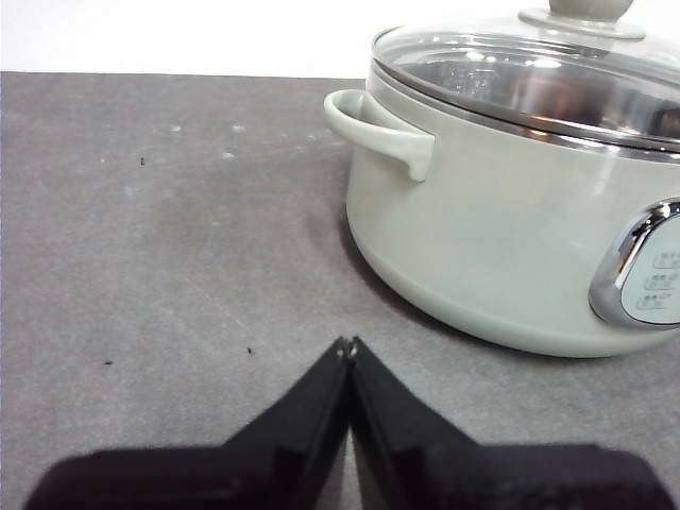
Query: Where along the depth axis is point (x=83, y=233), counting from the camera?
[a] 68 cm [b] 17 cm [c] 34 cm
Result: [c]
Query: How far is point (x=650, y=343) from me, looking through this camera?
[a] 26 cm [b] 53 cm
Result: [a]
Query: Which object, point (x=164, y=150) or point (x=233, y=420), has more distance to the camera?
[a] point (x=164, y=150) [b] point (x=233, y=420)
Result: [a]
Query: Estimate how far from the lens point (x=182, y=148) is.
[a] 17 cm [b] 28 cm [c] 47 cm [d] 10 cm
Result: [c]
Query: Which is farther out, point (x=149, y=50) or point (x=24, y=324)?
[a] point (x=149, y=50) [b] point (x=24, y=324)
Result: [a]
